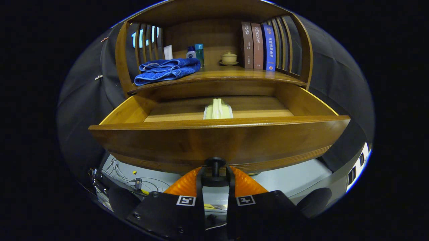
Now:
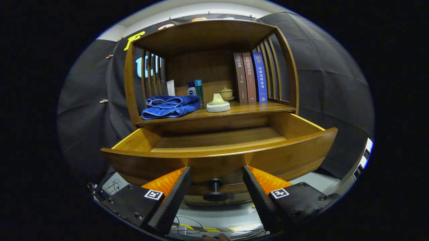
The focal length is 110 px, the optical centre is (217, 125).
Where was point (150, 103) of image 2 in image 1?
[143, 69]
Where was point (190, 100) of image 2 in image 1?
[189, 62]
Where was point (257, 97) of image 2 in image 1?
[264, 65]
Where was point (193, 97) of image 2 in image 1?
[193, 60]
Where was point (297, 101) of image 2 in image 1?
[309, 76]
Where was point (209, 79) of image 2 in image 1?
[212, 45]
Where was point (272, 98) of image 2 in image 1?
[281, 69]
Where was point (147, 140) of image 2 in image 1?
[141, 108]
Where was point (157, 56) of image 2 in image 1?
[154, 26]
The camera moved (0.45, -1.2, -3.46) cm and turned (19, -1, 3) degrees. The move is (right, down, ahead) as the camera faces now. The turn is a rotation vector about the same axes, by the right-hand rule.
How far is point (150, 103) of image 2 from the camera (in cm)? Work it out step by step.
Match in image 1: (143, 69)
Lens distortion: too large to triangulate
Estimated depth ~ 32.9 cm
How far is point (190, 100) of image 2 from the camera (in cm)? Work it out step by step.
Match in image 1: (189, 62)
Lens distortion: too large to triangulate
Estimated depth ~ 37.0 cm
